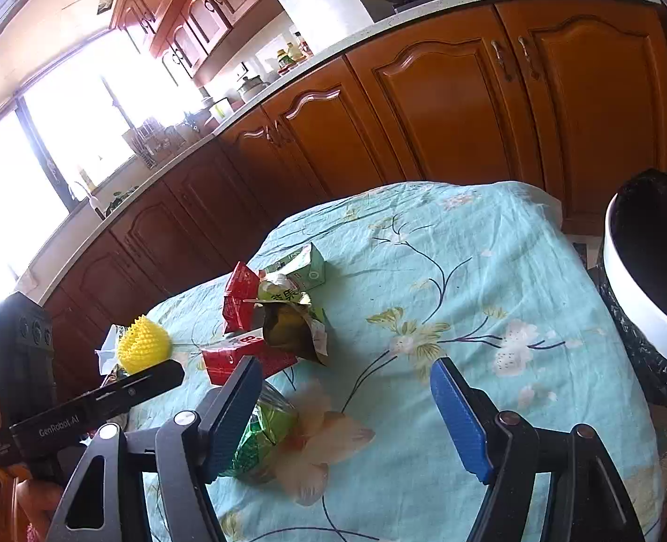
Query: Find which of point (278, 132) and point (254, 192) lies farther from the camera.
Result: point (254, 192)
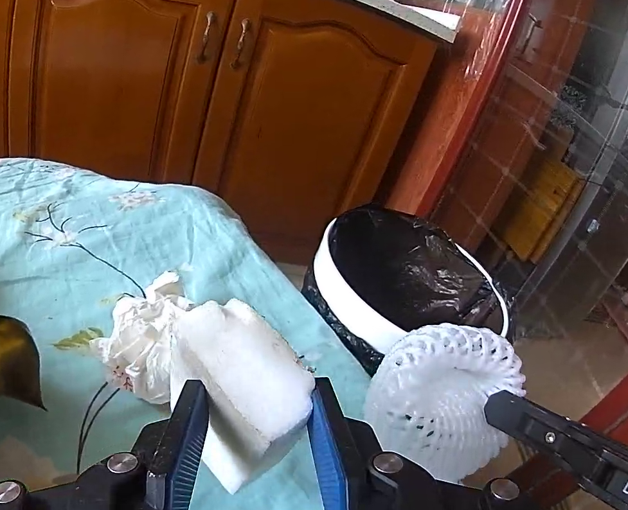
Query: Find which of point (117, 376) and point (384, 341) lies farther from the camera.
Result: point (384, 341)
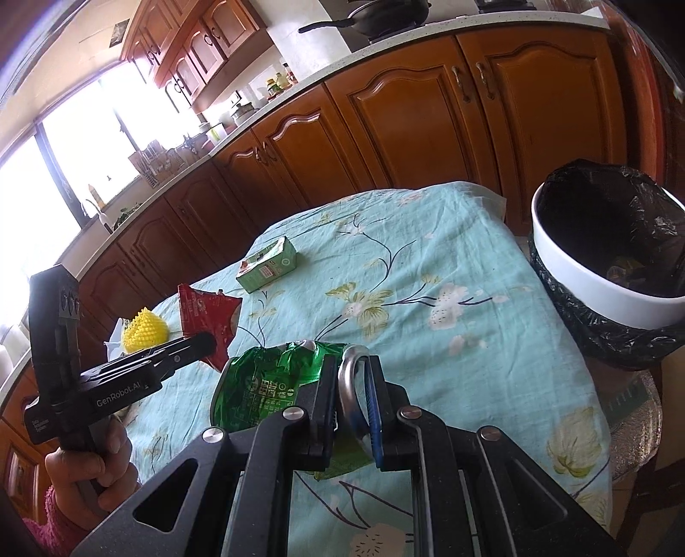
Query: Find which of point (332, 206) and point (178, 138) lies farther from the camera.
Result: point (178, 138)
